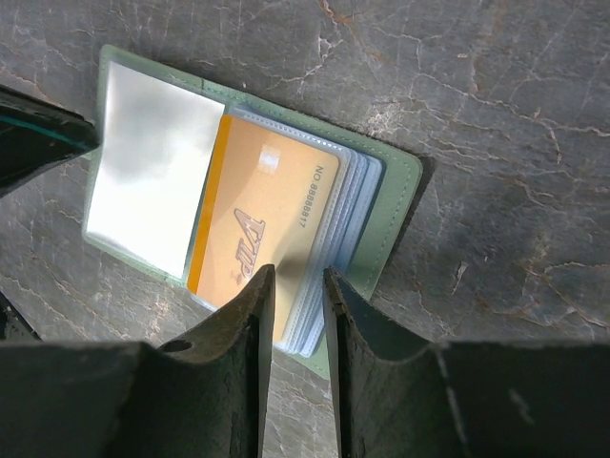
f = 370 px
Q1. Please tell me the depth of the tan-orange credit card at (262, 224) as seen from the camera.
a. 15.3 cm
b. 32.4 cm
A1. a.

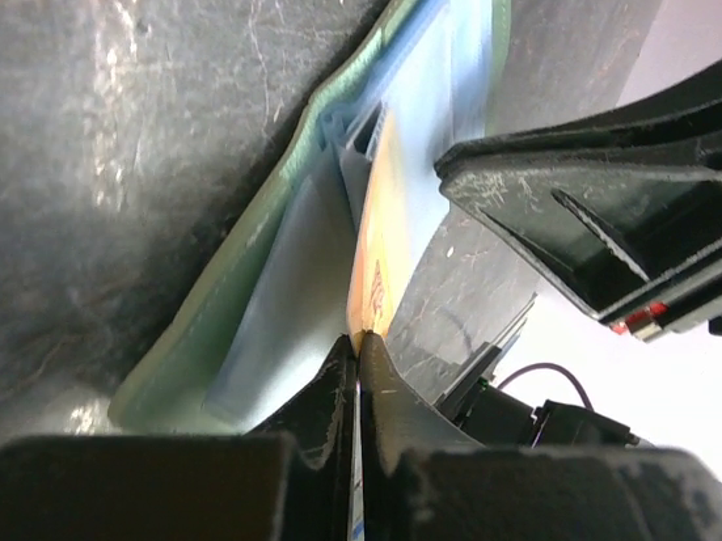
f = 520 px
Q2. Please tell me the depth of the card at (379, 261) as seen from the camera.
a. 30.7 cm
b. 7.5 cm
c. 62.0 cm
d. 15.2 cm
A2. d.

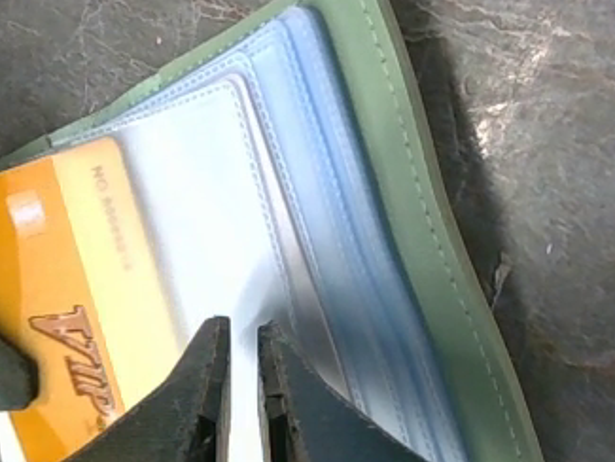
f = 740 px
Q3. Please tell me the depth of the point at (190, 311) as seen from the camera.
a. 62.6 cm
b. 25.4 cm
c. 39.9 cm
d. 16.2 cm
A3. d.

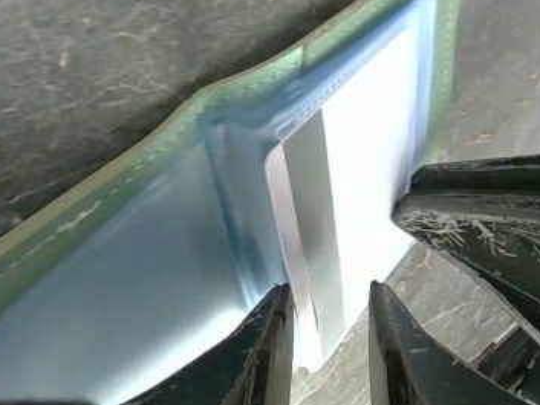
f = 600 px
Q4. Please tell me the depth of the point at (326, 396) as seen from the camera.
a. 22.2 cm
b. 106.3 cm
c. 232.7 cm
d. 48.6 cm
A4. a.

